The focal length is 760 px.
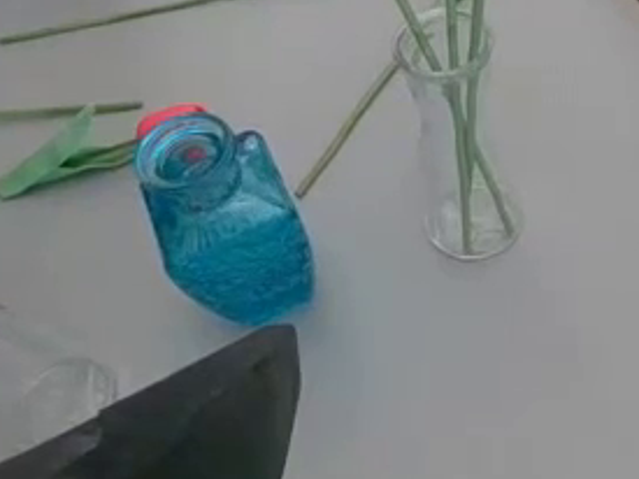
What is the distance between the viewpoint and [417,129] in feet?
1.627

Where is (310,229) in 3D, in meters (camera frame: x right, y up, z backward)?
(-0.004, 0.007, -0.475)

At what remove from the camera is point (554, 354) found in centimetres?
38.7

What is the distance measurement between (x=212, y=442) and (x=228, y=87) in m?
0.500

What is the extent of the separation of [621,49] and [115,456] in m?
0.495

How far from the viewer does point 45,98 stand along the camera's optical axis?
0.599 meters

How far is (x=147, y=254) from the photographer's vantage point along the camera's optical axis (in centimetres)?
49.6

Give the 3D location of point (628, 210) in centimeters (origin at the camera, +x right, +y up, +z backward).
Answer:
(18.2, 1.7, -42.0)

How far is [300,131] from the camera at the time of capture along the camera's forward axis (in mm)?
521

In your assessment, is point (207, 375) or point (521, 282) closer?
point (207, 375)

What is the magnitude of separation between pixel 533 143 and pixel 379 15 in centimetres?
17.2

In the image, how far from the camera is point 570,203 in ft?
1.424

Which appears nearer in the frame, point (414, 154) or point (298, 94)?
point (414, 154)

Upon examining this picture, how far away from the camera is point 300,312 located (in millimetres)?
444

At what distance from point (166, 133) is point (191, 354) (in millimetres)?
139

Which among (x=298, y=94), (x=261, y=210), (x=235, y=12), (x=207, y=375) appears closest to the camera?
(x=207, y=375)

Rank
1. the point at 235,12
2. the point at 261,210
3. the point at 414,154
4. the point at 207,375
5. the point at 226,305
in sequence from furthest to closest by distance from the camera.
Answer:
the point at 235,12 > the point at 414,154 > the point at 226,305 > the point at 261,210 > the point at 207,375

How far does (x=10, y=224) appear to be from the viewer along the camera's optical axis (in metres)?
0.538

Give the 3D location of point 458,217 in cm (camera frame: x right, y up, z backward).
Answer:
(8.5, 1.3, -44.7)

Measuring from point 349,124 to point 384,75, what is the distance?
48 millimetres

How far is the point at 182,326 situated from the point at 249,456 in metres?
0.376

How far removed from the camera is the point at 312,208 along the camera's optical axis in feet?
1.586
